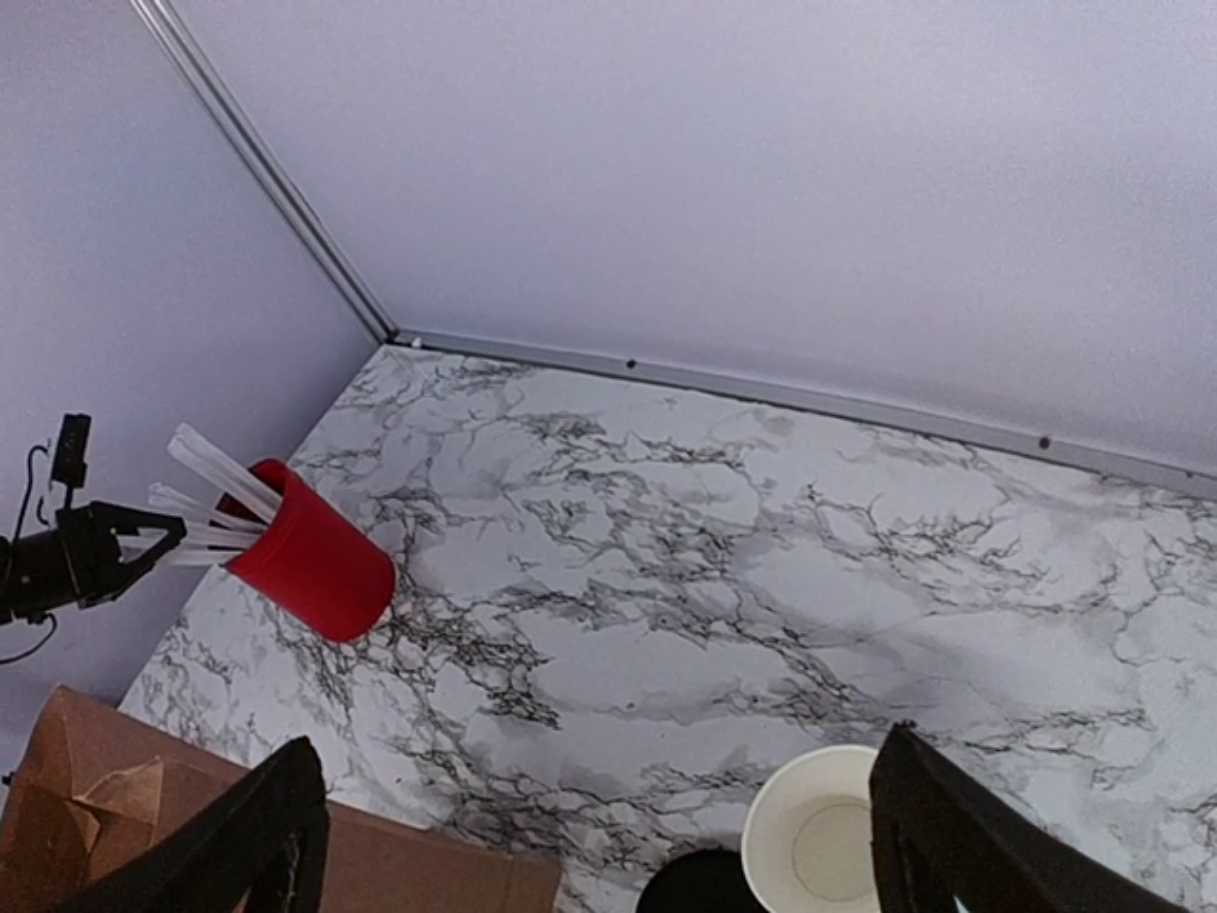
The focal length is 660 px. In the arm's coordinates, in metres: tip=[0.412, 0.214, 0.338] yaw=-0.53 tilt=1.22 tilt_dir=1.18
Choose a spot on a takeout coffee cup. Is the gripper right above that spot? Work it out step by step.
Takeout coffee cup: pixel (809, 816)
Where the gripper would land: (774, 877)
Offset right in the image ≈ 0.018 m
Offset up in the image ≈ 0.035 m
Image right, in the arm's axes = (cos(yaw), sin(yaw)) = (cos(-0.53), sin(-0.53)) = (0.863, -0.506)
Image up, in the arm's axes = (-sin(yaw), cos(yaw)) = (0.506, 0.863)
Move = offset right · image right + offset up · image up = 0.018 · (0.863, -0.506) + 0.035 · (0.506, 0.863) = (0.033, 0.021) m
Goal = tip + move = (0.412, 0.214) + (0.033, 0.021) = (0.445, 0.235) m
Length of the move = √(0.033² + 0.021²) = 0.039 m
Lined up (within 0.02 m)? 0.039 ≥ 0.02, so no
